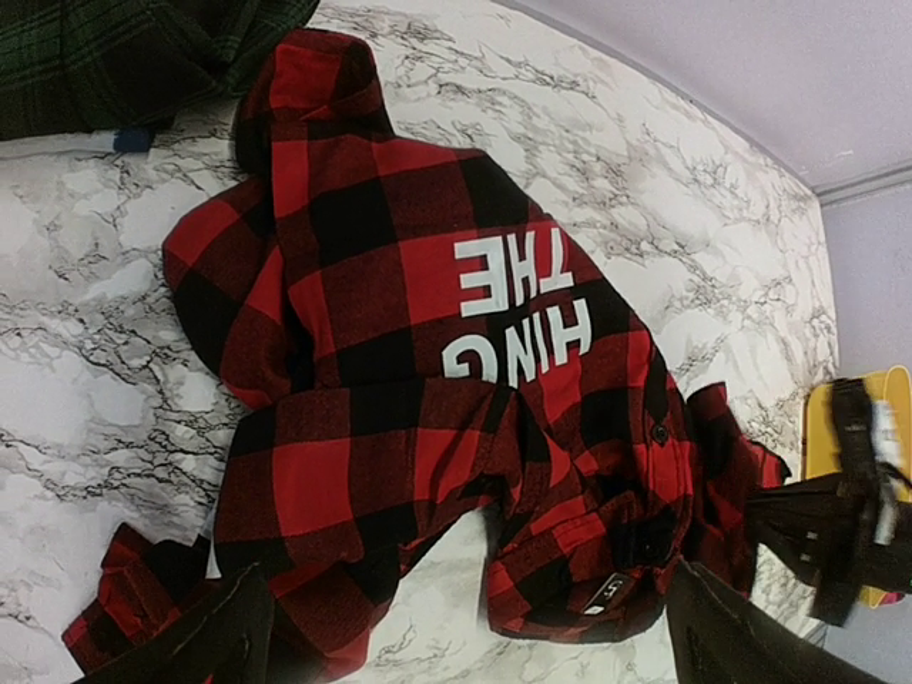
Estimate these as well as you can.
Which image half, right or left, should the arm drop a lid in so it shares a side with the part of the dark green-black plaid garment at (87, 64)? Left
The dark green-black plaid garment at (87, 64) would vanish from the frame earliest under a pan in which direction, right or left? Right
